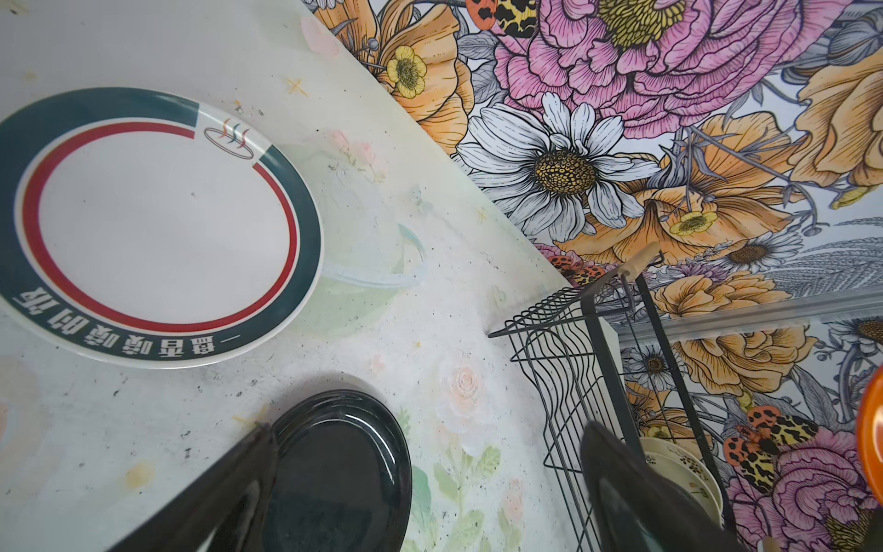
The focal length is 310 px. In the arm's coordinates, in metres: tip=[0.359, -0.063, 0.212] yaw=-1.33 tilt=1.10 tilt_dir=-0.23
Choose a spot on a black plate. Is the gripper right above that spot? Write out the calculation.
Black plate: at (339, 468)
Spot straight below the gripper: (243, 438)
Gap right in the image ≈ 0.075 m
Gap up in the image ≈ -0.022 m
Image right, in the arm's axes = (cos(yaw), sin(yaw)) = (cos(-1.33), sin(-1.33)) = (0.238, -0.971)
Image up, in the arm's axes = (-sin(yaw), cos(yaw)) = (0.971, 0.238)
Move = gap right * image right + gap up * image up = 0.075 * (0.238, -0.971) + (-0.022) * (0.971, 0.238) = (-0.004, -0.078) m
Target = tip + move = (0.359, -0.063) + (-0.004, -0.078) = (0.355, -0.141) m
Distance to move = sqrt((-0.004)^2 + (-0.078)^2) = 0.078 m
Lined up (within 0.02 m)? 0.078 >= 0.02, so no
